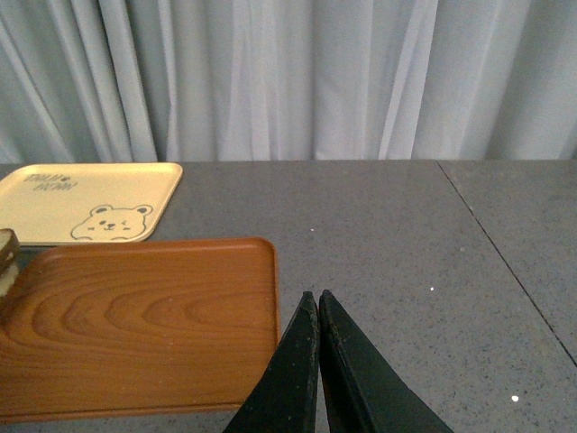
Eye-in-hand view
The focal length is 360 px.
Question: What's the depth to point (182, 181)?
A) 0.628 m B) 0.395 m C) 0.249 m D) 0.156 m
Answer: A

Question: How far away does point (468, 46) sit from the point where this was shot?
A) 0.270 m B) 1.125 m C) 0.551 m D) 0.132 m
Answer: C

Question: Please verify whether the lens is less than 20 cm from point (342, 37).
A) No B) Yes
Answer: A

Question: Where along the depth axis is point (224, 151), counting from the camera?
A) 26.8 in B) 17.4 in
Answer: A

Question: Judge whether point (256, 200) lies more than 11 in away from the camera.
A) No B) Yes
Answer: B

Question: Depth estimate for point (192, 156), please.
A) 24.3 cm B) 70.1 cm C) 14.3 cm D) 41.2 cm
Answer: B

